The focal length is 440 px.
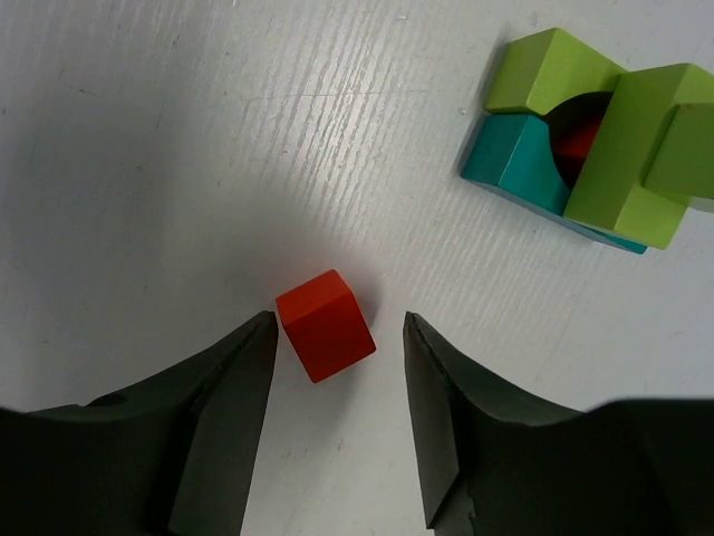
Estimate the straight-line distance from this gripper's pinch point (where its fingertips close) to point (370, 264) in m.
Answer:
0.028

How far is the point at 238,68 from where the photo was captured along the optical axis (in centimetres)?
13.3

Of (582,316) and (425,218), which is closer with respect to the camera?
(425,218)

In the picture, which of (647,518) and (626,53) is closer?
(647,518)

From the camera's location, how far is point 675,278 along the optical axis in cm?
21.2

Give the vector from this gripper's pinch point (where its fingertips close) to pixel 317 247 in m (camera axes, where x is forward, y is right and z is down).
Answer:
(0.008, -0.008, -0.026)

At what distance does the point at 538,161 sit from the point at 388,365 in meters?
0.096

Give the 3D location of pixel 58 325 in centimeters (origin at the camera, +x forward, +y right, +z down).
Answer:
(14.1, -9.8, 1.7)

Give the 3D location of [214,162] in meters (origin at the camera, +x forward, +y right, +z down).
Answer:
(0.140, -0.046, -0.036)

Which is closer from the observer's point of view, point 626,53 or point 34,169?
point 34,169

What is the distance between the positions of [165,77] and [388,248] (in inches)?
3.61

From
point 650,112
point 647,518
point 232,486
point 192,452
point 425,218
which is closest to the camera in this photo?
point 647,518

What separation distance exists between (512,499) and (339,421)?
0.440 feet

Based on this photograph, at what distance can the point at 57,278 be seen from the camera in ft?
0.450

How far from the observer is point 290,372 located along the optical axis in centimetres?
16.9

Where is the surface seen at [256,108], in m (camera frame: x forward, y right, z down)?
(0.138, -0.032, -0.053)

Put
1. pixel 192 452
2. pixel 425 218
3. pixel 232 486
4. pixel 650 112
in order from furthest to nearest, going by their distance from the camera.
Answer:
pixel 425 218 > pixel 650 112 > pixel 232 486 > pixel 192 452

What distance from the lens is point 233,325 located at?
158 mm

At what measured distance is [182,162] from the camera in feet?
0.449

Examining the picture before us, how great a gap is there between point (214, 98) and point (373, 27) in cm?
5.6

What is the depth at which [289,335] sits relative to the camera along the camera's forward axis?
0.138 metres

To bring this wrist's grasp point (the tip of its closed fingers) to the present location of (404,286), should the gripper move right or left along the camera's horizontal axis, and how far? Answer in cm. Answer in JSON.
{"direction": "right", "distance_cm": 2.5}

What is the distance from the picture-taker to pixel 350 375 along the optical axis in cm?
17.7

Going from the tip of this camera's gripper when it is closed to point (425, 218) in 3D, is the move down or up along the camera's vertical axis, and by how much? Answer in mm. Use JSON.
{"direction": "up", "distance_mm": 38}

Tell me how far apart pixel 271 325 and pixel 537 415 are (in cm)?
9.3

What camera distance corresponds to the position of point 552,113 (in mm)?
144

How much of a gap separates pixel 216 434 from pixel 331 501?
0.129 meters
